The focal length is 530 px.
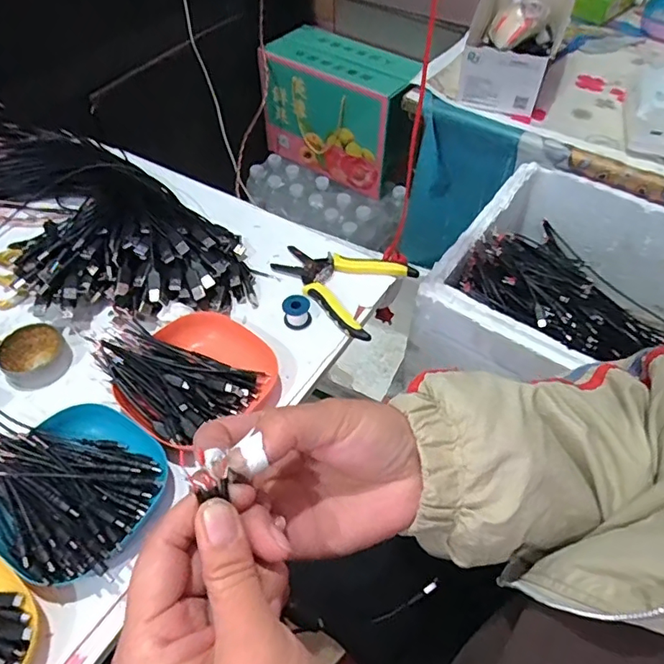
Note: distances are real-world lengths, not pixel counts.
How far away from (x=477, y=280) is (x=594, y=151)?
0.29m

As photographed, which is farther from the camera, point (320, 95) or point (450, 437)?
point (320, 95)

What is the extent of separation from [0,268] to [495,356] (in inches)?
23.83

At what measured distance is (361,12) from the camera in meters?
1.09

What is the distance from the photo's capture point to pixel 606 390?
36.1cm

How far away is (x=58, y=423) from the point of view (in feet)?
1.58

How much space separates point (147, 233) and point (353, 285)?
0.24 metres

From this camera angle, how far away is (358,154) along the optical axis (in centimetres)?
110.0

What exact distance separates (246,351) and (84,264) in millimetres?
207

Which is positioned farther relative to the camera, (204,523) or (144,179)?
(144,179)

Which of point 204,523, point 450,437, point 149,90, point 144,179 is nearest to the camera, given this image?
point 204,523

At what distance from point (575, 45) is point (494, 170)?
34.4cm

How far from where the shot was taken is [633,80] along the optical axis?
83.3 cm

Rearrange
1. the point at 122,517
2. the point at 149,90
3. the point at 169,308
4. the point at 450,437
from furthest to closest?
the point at 149,90 → the point at 169,308 → the point at 122,517 → the point at 450,437

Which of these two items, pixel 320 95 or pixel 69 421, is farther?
pixel 320 95

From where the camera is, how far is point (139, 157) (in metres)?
0.79

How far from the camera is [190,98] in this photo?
97.2cm

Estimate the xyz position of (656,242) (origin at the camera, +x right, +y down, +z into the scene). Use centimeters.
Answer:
(46.8, -12.9, 76.2)

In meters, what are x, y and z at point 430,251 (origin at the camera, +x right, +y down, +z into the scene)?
(0.190, -0.156, 1.016)

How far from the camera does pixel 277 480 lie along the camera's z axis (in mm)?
278

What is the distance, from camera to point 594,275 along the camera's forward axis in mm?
847

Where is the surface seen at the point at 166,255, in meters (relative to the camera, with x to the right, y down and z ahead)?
(-0.179, -0.083, 0.571)

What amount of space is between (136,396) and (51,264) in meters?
0.19
